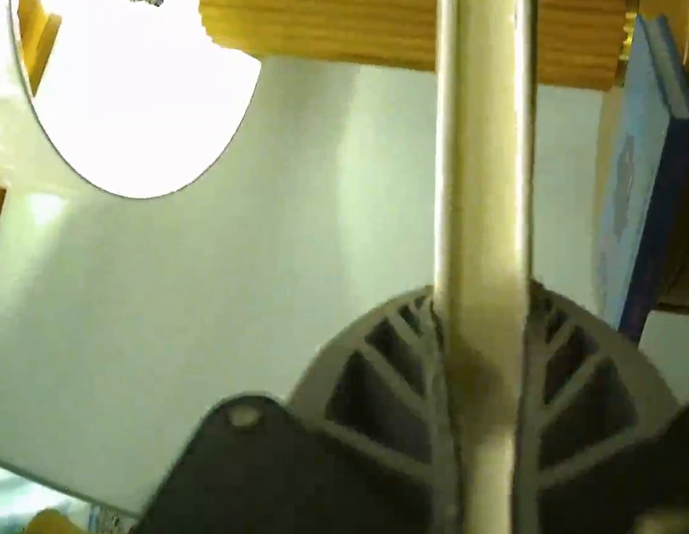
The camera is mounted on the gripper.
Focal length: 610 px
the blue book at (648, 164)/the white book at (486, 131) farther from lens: the blue book
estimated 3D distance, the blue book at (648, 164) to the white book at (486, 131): 22 centimeters
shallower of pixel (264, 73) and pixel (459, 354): pixel (459, 354)
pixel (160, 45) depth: 89 centimeters
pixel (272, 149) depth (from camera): 99 centimeters
